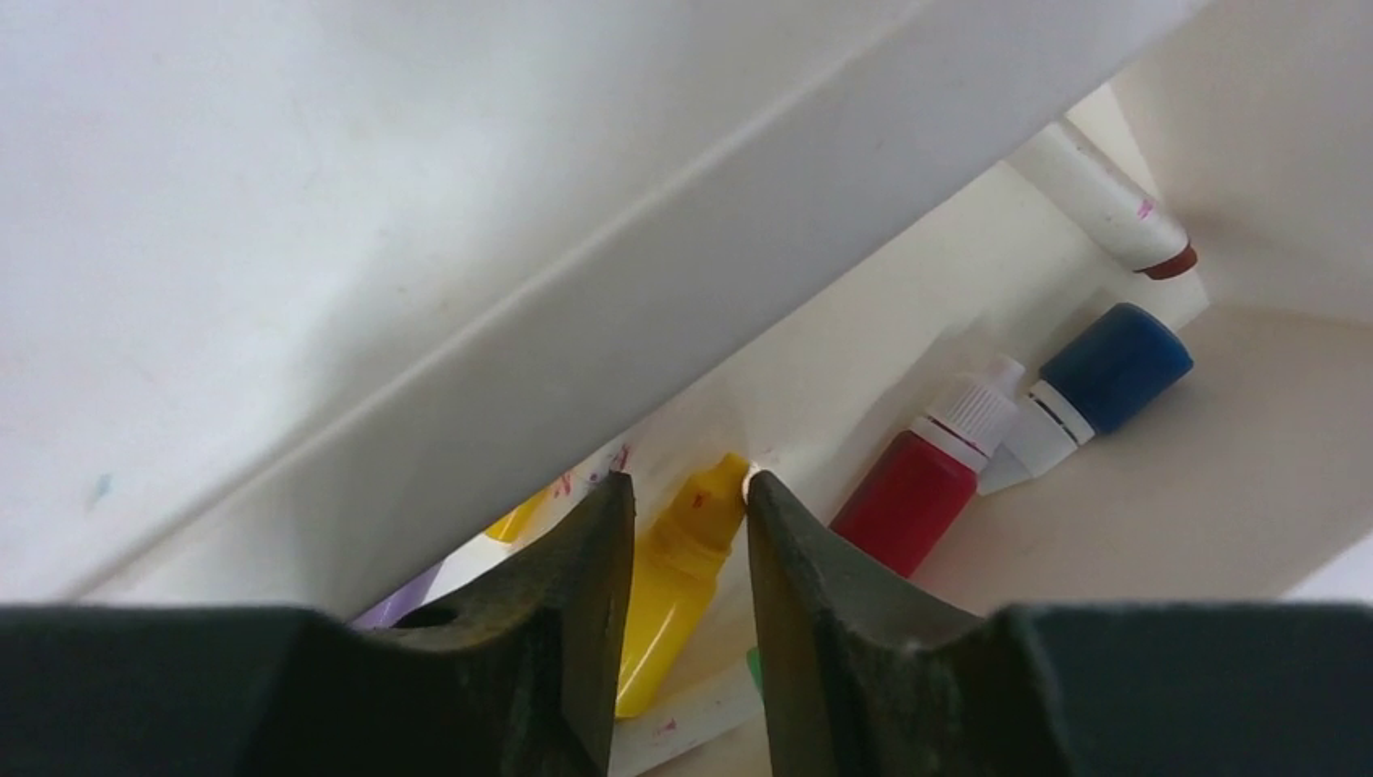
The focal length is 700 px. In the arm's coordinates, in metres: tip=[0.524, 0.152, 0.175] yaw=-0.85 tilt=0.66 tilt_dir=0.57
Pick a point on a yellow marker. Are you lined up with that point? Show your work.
Yellow marker: at (684, 543)
Spot straight below the gripper: (689, 482)
Offset right in the picture ≈ -0.001 m
Offset up in the picture ≈ -0.011 m
Picture right, in the arm's axes = (cos(yaw), sin(yaw)) = (cos(-0.85), sin(-0.85)) = (0.660, -0.751)
Picture up, in the arm's axes = (-sin(yaw), cos(yaw)) = (0.751, 0.660)
Move = offset right * picture right + offset up * picture up = -0.001 * (0.660, -0.751) + (-0.011) * (0.751, 0.660) = (-0.009, -0.007) m
Target = tip + move = (0.524, 0.152) + (-0.009, -0.007) = (0.515, 0.145) m
Length of the move = sqrt((-0.009)^2 + (-0.007)^2) = 0.011 m
Lined up (within 0.02 m)? 0.011 < 0.02, so yes
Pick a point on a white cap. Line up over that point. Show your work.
White cap: at (975, 411)
Spot straight below the gripper: (689, 482)
Offset right in the picture ≈ 0.061 m
Offset up in the picture ≈ 0.015 m
Picture right, in the arm's axes = (cos(yaw), sin(yaw)) = (cos(-0.85), sin(-0.85)) = (0.660, -0.751)
Picture up, in the arm's axes = (-sin(yaw), cos(yaw)) = (0.751, 0.660)
Move = offset right * picture right + offset up * picture up = 0.061 * (0.660, -0.751) + 0.015 * (0.751, 0.660) = (0.052, -0.036) m
Target = tip + move = (0.524, 0.152) + (0.052, -0.036) = (0.576, 0.116) m
Length of the move = sqrt(0.052^2 + (-0.036)^2) = 0.063 m
Already lined up (within 0.02 m)? 0.063 >= 0.02, so no
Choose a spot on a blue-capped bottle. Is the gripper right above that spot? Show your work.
Blue-capped bottle: at (1127, 360)
Spot straight below the gripper: (689, 482)
Offset right in the picture ≈ 0.092 m
Offset up in the picture ≈ 0.026 m
Picture right, in the arm's axes = (cos(yaw), sin(yaw)) = (cos(-0.85), sin(-0.85)) = (0.660, -0.751)
Picture up, in the arm's axes = (-sin(yaw), cos(yaw)) = (0.751, 0.660)
Move = offset right * picture right + offset up * picture up = 0.092 * (0.660, -0.751) + 0.026 * (0.751, 0.660) = (0.080, -0.052) m
Target = tip + move = (0.524, 0.152) + (0.080, -0.052) = (0.604, 0.100) m
Length of the move = sqrt(0.080^2 + (-0.052)^2) = 0.095 m
Lined up (within 0.02 m)? 0.095 >= 0.02, so no
